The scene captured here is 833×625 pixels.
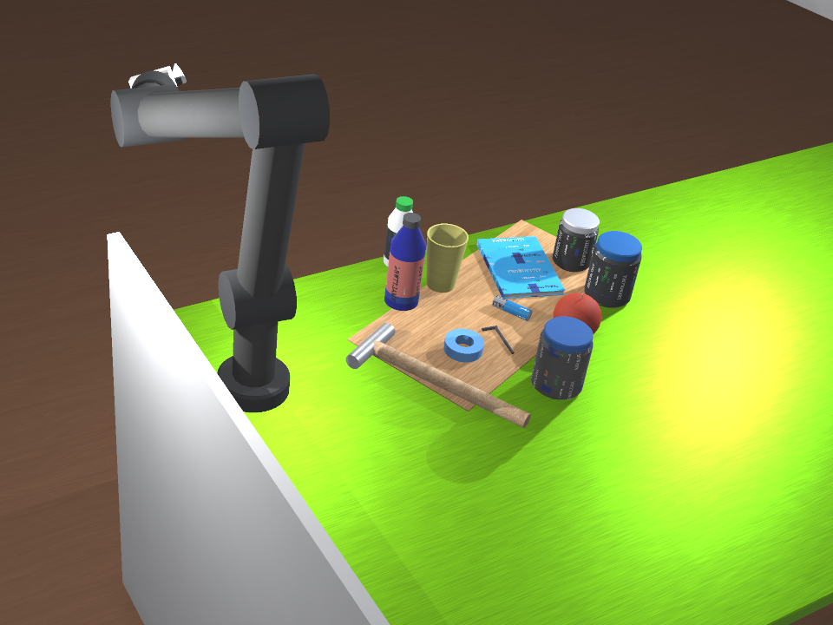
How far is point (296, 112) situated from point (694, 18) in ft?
12.342

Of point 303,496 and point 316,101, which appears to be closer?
point 316,101

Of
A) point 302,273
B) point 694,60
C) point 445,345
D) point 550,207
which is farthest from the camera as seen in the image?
point 694,60

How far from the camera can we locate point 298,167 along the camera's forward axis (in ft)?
5.538

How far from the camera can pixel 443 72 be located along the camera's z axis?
14.488 ft

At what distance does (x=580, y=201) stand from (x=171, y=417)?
2.144 metres

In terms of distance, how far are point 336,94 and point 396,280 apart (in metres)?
2.142

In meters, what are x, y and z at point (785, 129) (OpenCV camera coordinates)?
(1.269, -0.628, 4.361)

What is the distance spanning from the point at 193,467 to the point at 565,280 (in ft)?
2.641

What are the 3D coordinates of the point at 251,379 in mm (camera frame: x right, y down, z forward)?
(-255, 104, 1956)

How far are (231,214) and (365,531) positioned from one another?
1919mm

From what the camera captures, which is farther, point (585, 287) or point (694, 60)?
point (694, 60)

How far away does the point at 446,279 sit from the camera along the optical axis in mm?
2253

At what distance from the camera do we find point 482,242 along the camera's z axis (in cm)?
239.6

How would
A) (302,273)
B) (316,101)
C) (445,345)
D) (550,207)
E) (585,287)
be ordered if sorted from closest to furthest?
(316,101), (445,345), (585,287), (302,273), (550,207)

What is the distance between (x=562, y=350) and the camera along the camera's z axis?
2.014 m

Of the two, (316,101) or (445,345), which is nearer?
(316,101)

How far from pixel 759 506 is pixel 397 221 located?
790 mm

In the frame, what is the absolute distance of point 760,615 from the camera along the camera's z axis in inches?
69.34

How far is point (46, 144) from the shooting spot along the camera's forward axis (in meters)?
3.759

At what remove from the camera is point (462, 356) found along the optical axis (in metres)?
2.117

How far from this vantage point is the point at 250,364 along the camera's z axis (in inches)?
76.30

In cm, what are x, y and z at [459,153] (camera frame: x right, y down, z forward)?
(13.5, -50.0, 398.8)
